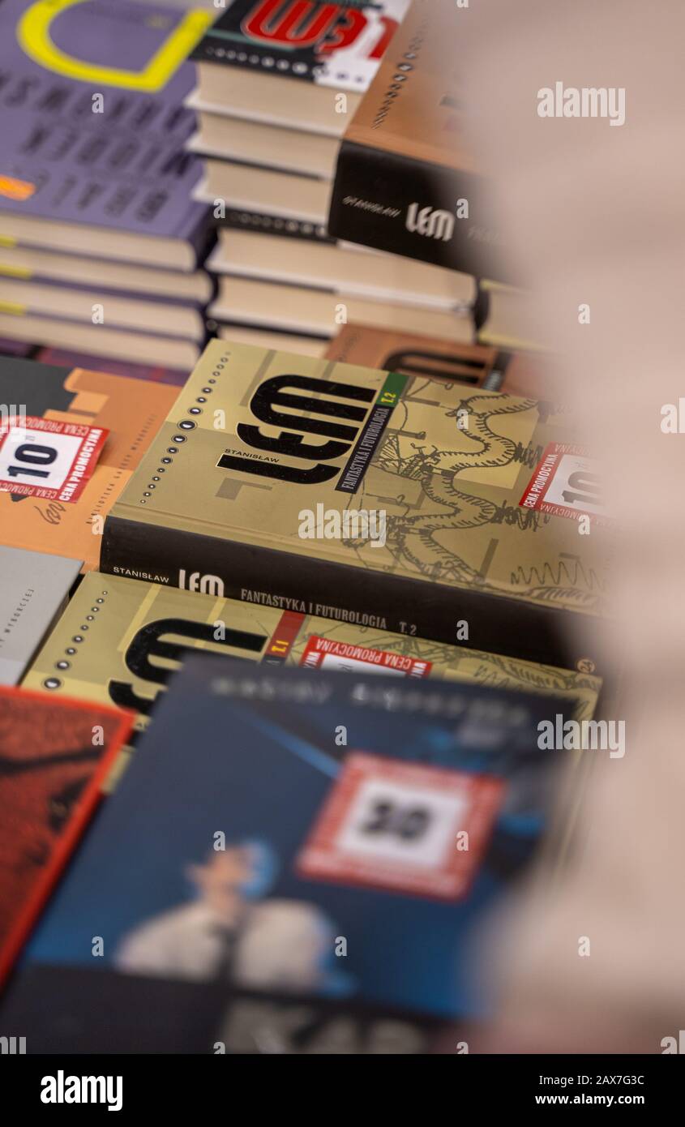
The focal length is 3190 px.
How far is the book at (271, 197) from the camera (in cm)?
145.0
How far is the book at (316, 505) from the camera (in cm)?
116.3
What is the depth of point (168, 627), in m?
1.139
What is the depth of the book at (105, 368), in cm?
151.3
